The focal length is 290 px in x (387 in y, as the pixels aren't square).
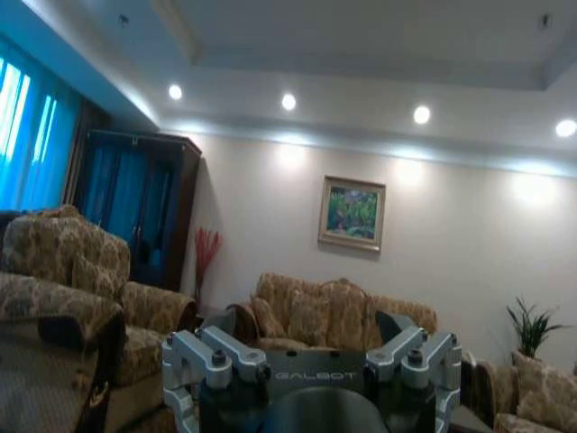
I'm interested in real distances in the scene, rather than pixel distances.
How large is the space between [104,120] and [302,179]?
3.054 metres

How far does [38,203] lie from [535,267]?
595.7cm

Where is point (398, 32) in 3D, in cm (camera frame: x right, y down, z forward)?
(93.0, -122.7, 253.7)

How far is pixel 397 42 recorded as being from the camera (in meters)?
2.630

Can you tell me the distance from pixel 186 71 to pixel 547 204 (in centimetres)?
437.7

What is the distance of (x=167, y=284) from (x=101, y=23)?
2273mm

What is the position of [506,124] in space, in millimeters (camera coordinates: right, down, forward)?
(2351, -785, 3174)

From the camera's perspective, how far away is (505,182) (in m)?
3.476

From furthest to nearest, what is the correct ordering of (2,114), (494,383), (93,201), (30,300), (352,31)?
(93,201)
(2,114)
(352,31)
(494,383)
(30,300)

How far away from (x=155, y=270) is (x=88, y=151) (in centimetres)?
168.7

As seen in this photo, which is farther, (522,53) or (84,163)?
(84,163)

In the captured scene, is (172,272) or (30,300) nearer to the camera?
(30,300)

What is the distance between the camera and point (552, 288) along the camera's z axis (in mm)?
3230

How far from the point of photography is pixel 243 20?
273.8cm

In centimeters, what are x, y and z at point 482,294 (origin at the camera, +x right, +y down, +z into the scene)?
(220.9, 63.9, 334.9)

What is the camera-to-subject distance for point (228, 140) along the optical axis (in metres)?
4.168

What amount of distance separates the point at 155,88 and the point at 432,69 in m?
3.371

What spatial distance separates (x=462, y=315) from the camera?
11.008 feet

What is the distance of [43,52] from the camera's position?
126.27 inches

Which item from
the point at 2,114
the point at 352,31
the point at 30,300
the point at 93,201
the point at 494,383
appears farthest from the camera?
the point at 93,201

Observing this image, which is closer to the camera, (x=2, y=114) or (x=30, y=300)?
(x=30, y=300)

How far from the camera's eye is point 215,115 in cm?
417.6

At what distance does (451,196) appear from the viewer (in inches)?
140.27
